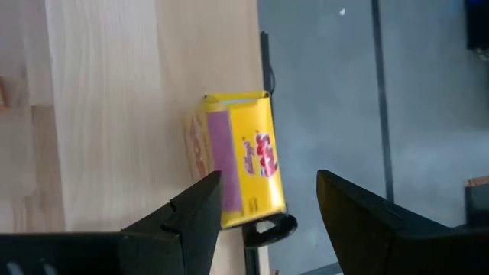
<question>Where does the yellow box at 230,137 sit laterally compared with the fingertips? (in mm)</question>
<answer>left: 21 millimeters</answer>
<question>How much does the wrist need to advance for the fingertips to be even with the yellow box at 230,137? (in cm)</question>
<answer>3.0 centimeters</answer>
